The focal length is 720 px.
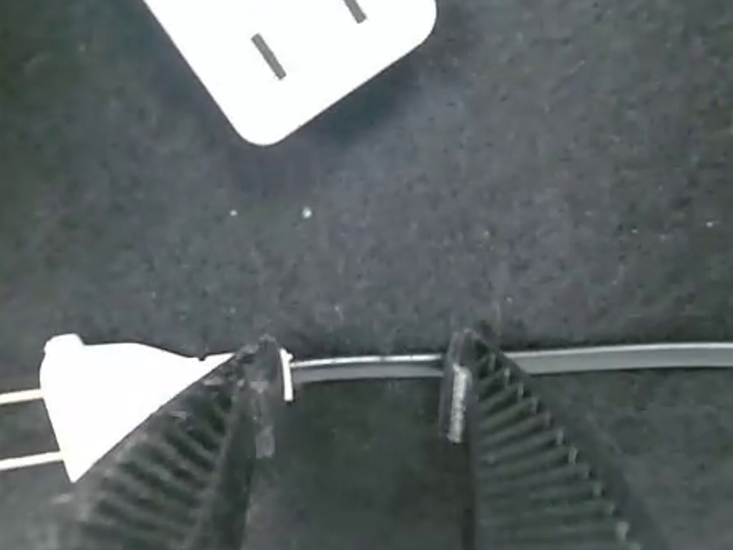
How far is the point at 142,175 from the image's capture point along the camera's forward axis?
11.1 cm

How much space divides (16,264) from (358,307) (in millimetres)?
55

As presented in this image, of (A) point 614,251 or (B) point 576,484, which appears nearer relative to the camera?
(B) point 576,484

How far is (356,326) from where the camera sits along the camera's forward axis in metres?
0.122

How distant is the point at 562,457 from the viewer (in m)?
0.099

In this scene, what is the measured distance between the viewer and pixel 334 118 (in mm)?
111

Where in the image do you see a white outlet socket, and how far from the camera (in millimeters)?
(263, 2), 101 millimeters

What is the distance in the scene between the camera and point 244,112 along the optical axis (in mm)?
105

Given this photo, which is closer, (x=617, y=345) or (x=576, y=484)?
(x=576, y=484)

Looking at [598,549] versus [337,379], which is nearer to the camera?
[598,549]

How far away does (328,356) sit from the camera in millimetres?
123

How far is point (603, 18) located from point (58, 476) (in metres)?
0.117

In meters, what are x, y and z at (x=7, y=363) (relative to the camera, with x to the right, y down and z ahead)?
(-0.060, 0.015, 0.119)

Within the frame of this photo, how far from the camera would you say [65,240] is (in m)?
0.113

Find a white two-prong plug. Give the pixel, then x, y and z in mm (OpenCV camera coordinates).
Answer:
(107, 398), at (-44, 21, 121)

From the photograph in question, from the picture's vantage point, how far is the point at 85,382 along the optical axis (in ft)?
0.394

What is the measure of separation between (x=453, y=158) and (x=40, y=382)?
0.255ft

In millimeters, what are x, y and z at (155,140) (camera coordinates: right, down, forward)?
(-32, -21, 109)
